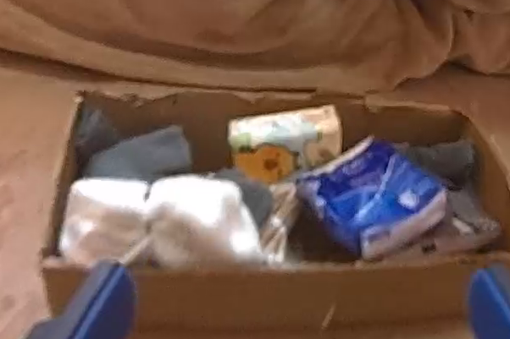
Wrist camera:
Prompt: Hey, quick question: would the blue packet be too wide for the gripper if the fingers open to 4 cm?
Response: yes

Prompt: Which way must the blue packet move to be centred horizontally in the photo, right or left?
Response: left

Prompt: The blue packet doesn't move. Which direction in the frame, up or down, does the cardboard box located at x=331, y=292 have to travel to reach it?
Response: up

